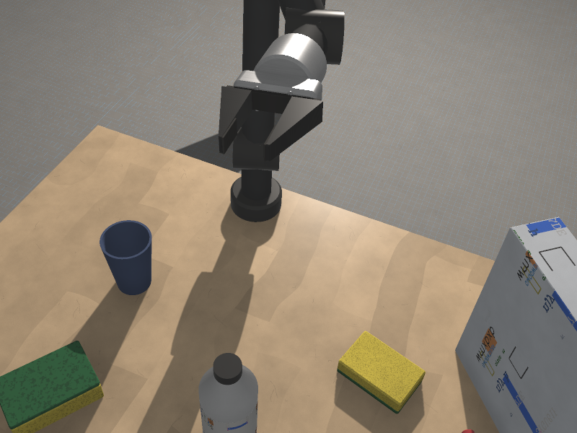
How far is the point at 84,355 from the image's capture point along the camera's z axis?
81.8 cm

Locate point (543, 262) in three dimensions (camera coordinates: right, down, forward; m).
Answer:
(0.260, 0.047, 0.675)

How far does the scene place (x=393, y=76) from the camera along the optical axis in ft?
8.457

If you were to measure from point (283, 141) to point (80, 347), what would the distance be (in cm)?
41.5

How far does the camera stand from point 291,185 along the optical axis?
7.029ft

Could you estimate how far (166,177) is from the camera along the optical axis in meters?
1.086

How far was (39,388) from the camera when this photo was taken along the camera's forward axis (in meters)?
0.785

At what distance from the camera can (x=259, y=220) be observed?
102.2 cm

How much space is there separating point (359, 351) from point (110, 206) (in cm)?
45.4

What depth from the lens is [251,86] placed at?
649 millimetres

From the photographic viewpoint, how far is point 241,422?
0.715 meters

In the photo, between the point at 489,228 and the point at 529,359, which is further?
the point at 489,228

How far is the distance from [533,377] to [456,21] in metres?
2.431

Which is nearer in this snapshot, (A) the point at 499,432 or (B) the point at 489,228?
(A) the point at 499,432

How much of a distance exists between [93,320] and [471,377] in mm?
508

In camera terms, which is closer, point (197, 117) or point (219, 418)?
point (219, 418)

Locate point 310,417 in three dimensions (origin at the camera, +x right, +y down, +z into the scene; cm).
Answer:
(2.7, 24.8, 81.7)

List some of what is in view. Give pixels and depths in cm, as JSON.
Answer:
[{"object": "bottle", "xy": [228, 397], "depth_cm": 68.8}, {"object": "cup", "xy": [128, 245], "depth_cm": 92.1}]
